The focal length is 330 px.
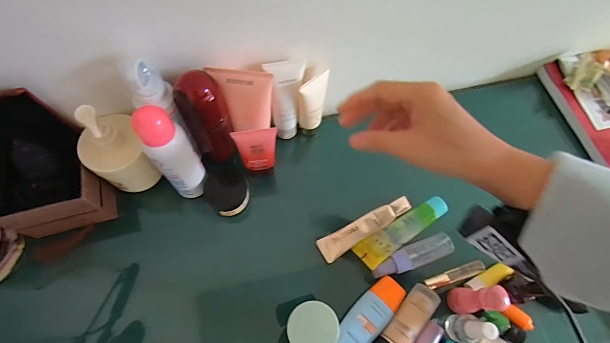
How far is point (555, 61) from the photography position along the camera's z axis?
571 mm

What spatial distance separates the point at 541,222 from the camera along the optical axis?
0.772 feet

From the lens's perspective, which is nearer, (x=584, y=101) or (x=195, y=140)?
(x=195, y=140)

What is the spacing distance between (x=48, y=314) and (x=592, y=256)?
3.296 feet

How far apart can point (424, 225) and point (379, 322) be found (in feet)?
0.478

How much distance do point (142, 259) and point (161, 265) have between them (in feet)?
0.212

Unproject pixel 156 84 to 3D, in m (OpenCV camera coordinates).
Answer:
(-0.156, -0.091, 0.349)

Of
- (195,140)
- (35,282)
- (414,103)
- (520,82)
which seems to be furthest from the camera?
(520,82)

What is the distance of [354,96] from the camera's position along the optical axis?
0.287 metres

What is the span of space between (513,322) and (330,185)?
0.356 metres

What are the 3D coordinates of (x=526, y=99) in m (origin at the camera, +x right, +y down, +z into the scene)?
(0.410, -0.133, 0.618)

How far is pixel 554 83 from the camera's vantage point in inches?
22.12

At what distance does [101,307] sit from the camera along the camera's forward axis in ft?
2.887

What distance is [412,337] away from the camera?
1.281ft

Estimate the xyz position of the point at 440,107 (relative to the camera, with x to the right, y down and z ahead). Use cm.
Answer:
(10.3, -4.9, 25.3)

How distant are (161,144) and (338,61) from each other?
0.739 meters

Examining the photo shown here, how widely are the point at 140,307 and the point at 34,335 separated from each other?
0.264 m

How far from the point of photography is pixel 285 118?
0.470 metres

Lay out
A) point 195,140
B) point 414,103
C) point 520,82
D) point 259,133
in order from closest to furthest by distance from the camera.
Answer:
point 414,103, point 259,133, point 195,140, point 520,82

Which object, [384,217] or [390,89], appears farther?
[384,217]

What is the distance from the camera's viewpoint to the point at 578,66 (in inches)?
21.53

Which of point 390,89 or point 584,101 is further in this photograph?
point 584,101

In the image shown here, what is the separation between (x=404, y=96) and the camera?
0.265m
